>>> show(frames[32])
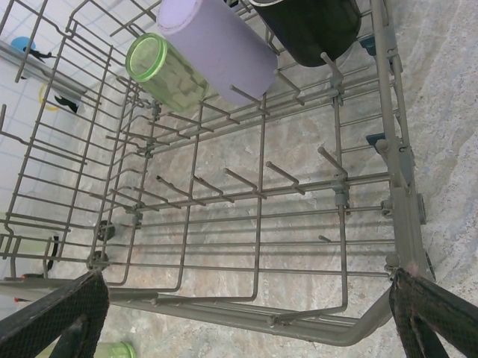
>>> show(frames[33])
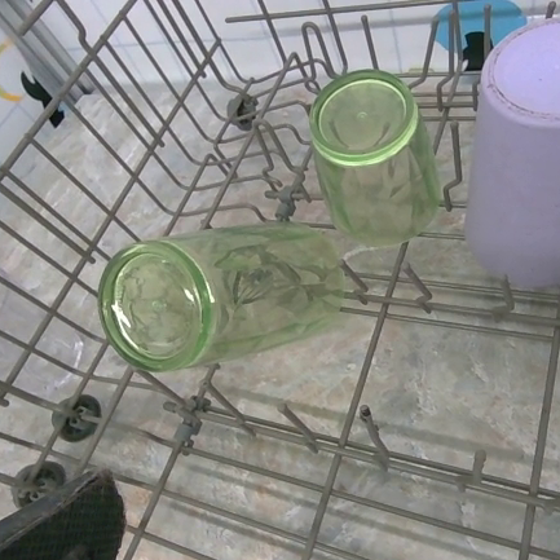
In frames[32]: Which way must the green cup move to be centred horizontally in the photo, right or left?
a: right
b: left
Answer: a
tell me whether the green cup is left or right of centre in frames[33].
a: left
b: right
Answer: b
